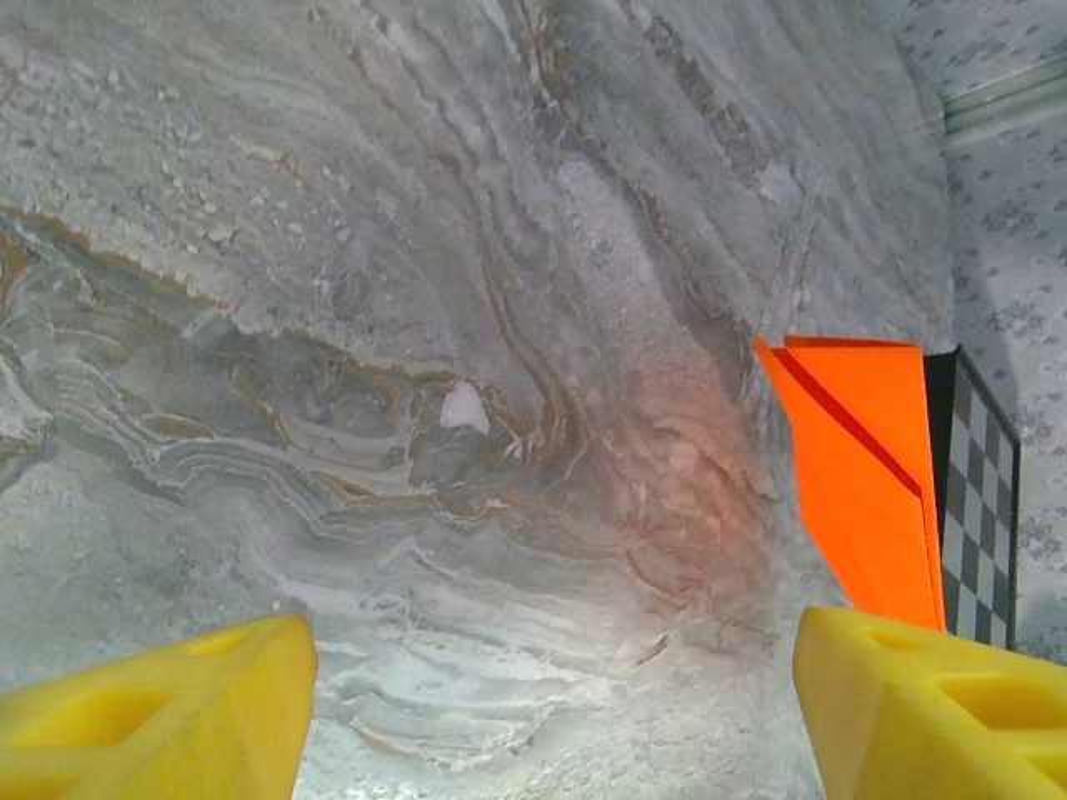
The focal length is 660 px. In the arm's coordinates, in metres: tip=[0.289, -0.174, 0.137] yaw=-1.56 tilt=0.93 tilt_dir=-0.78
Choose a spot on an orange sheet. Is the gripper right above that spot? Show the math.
Orange sheet: at (854, 392)
Where the gripper would land: (247, 574)
Gap right in the picture ≈ 0.217 m
Gap up in the picture ≈ 0.066 m
Picture right, in the arm's axes = (cos(yaw), sin(yaw)) = (cos(-1.56), sin(-1.56)) = (0.011, -1.000)
Picture up, in the arm's axes = (-sin(yaw), cos(yaw)) = (1.000, 0.011)
Move = gap right · picture right + gap up · picture up = 0.217 · (0.011, -1.000) + 0.066 · (1.000, 0.011) = (0.068, -0.216) m
Target = tip + move = (0.289, -0.174) + (0.068, -0.216) = (0.357, -0.390) m
Distance to move = √(0.068² + (-0.216)²) = 0.226 m
Lined up (within 0.02 m)? 0.226 ≥ 0.02, so no
